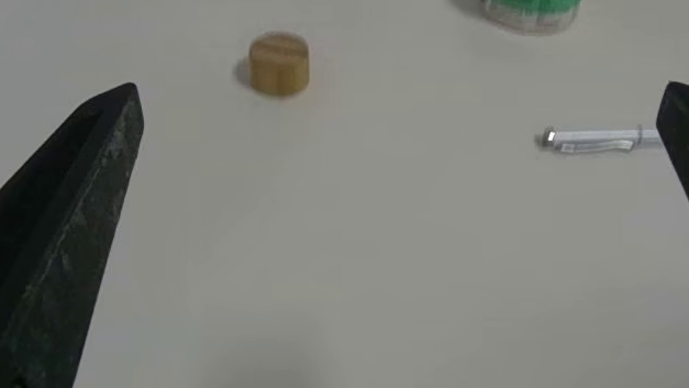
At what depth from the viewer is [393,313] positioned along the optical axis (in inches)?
11.37

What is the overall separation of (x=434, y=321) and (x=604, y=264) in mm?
80

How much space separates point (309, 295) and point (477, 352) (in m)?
0.070

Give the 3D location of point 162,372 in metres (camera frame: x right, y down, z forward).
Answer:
(-0.068, 0.066, 0.271)

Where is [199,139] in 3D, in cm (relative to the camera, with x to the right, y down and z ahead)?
(-7.3, -2.8, 35.4)

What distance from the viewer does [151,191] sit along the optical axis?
0.330 metres

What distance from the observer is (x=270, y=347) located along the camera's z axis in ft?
0.914

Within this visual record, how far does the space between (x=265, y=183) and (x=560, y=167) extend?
0.467ft

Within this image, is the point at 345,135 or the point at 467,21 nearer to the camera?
the point at 345,135

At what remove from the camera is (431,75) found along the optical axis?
0.390 meters

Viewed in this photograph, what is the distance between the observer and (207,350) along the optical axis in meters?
0.278

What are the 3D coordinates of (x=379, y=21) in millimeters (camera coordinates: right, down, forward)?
(21, -105, 424)

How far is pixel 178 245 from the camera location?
1.018 feet

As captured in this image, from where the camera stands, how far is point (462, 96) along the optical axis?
379 millimetres

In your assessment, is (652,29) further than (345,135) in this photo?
Yes

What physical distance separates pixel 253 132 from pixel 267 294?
9.7 cm

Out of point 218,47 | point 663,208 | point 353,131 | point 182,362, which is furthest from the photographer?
point 218,47

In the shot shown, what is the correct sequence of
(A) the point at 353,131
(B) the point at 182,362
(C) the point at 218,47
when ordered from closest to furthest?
(B) the point at 182,362, (A) the point at 353,131, (C) the point at 218,47

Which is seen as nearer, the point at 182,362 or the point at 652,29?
the point at 182,362

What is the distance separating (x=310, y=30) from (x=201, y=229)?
0.519ft

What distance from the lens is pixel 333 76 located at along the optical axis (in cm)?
38.9

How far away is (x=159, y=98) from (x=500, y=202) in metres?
0.185

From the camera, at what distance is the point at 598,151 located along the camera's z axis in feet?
1.152
